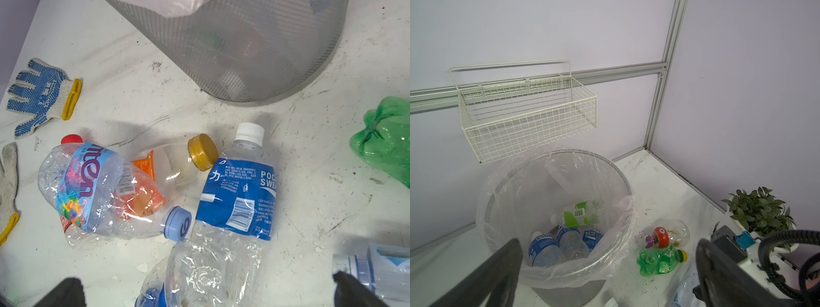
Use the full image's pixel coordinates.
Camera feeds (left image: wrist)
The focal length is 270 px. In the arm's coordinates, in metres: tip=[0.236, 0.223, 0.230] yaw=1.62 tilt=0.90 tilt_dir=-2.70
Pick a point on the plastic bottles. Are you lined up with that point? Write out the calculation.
Plastic bottles: pixel (234, 203)
Spot straight below the gripper: (290, 254)
Gap right in the image ≈ -0.044 m
Gap up in the image ≈ 0.046 m
Image right, in the arm's axes = (cos(yaw), sin(yaw)) = (cos(1.62), sin(1.62)) = (-0.049, 0.999)
Image up, in the arm's axes = (-sin(yaw), cos(yaw)) = (-0.999, -0.049)
Move = gap right · image right + gap up · image up = -0.044 · (-0.049, 0.999) + 0.046 · (-0.999, -0.049) = (-0.044, -0.046) m
Target = tip + move = (0.236, 0.223) + (-0.044, -0.046) = (0.192, 0.177) m
Distance to move = √((-0.044)² + (-0.046)²) = 0.064 m
Lined up (within 0.02 m)? 0.064 ≥ 0.02, so no
